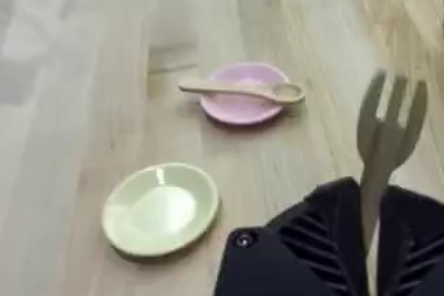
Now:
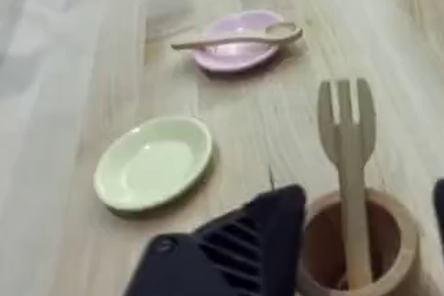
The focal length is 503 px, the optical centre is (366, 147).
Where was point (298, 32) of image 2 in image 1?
[302, 97]
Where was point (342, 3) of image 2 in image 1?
[341, 69]
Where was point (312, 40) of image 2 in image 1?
[312, 104]
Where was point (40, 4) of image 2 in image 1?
[34, 5]
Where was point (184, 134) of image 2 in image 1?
[191, 182]
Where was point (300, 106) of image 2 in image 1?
[298, 170]
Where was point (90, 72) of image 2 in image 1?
[90, 95]
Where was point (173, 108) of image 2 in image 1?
[177, 150]
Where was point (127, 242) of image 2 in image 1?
[131, 285]
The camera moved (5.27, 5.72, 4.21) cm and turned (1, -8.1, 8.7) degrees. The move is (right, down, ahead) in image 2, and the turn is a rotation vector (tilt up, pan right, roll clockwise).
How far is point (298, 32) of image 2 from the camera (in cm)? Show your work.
Match in image 1: (302, 97)
Lens distortion: small
Without the rotation = (302, 97) rotated by (-1, 8.1, -8.7) degrees = (367, 111)
Shift in y = 111 − 32 = 79 px
Pixels from centre = 111 − 147 = -36 px
Depth = (focal length × move down − pixels from centre × move ahead) ÷ shift = (503 × 5.72 − (-36) × 4.21) ÷ 79 = (2877.16 − (-151.56)) ÷ 79 = 3028.72 ÷ 79 = 38.3 cm
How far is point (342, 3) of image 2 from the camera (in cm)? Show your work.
Match in image 1: (341, 69)
Lens distortion: small
Without the rotation = (341, 69) rotated by (-1, 8.1, -8.7) degrees = (401, 77)
Shift in y = 77 − 3 = 74 px
Pixels from centre = 77 − 147 = -70 px
Depth = (focal length × move down − pixels from centre × move ahead) ÷ shift = (503 × 5.72 − (-70) × 4.21) ÷ 74 = (2877.16 − (-294.7)) ÷ 74 = 3171.86 ÷ 74 = 42.9 cm
